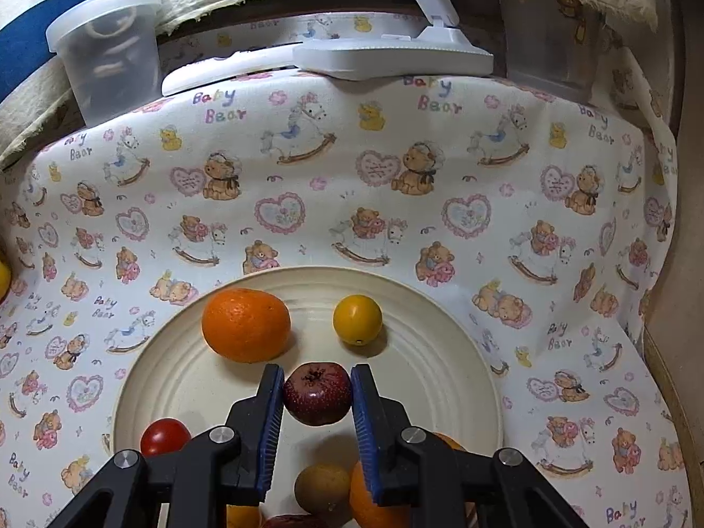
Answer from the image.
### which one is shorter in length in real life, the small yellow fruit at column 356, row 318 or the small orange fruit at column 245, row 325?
the small yellow fruit

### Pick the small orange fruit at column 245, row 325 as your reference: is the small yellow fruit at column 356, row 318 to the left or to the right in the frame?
right

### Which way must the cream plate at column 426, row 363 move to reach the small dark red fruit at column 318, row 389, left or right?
left

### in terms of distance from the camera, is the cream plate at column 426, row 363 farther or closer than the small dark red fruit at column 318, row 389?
farther

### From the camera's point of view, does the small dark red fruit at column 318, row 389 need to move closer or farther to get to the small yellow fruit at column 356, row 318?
farther

